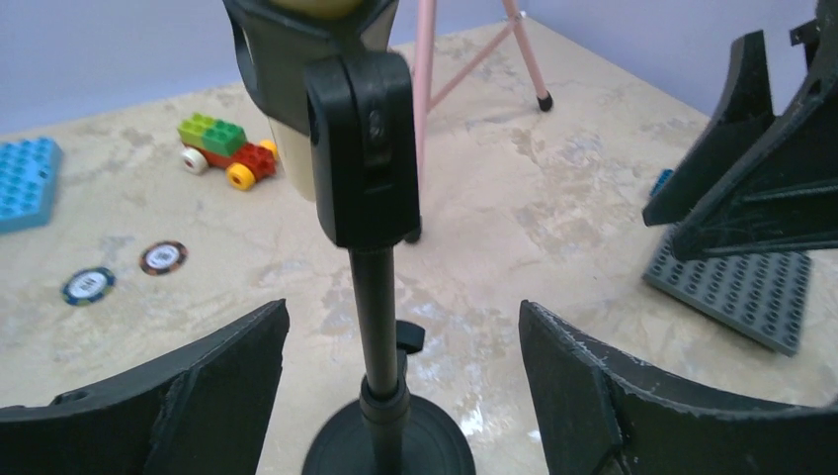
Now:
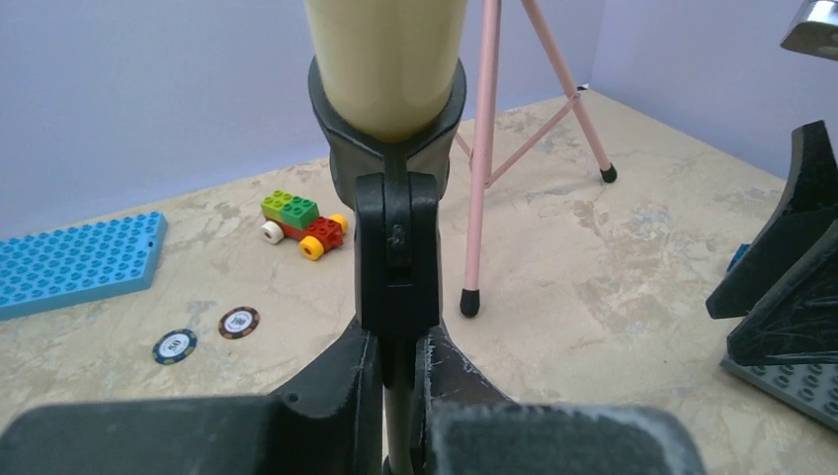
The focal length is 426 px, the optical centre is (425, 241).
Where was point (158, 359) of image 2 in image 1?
[69, 300]
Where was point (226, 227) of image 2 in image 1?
[138, 155]
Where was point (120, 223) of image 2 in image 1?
[3, 151]
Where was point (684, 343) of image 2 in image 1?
[611, 261]
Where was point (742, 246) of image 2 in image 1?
[664, 172]
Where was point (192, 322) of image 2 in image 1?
[107, 259]
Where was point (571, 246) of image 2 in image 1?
[510, 173]
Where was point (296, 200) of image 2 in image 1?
[220, 124]
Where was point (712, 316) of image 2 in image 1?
[647, 224]
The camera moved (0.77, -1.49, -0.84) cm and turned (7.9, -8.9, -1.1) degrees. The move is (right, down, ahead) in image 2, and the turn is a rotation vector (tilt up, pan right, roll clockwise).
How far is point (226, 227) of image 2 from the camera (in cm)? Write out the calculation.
Same point in image 1: (138, 155)
Lens distortion: small
Without the rotation = (138, 155) rotated by (-7.9, 8.9, 1.1) degrees = (231, 215)
Parallax in y = 215 - 227 = -12 px
Pixels from centre = 215 - 241 = -26 px
Depth = (focal length × move down - pixels from centre × move ahead) / parallax = (426 × (-1.49) - (-26) × (-0.84)) / (-12) = (-634.74 - 21.84) / (-12) = -656.58 / (-12) = 54.7 cm
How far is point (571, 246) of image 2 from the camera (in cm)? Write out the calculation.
Same point in image 1: (510, 173)
Lens distortion: small
Without the rotation = (510, 173) rotated by (-7.9, 8.9, 1.1) degrees = (581, 233)
Parallax in y = 233 - 246 = -13 px
Pixels from centre = 233 - 241 = -8 px
Depth = (focal length × move down - pixels from centre × move ahead) / parallax = (426 × (-1.49) - (-8) × (-0.84)) / (-13) = (-634.74 - 6.72) / (-13) = -641.46 / (-13) = 49.3 cm
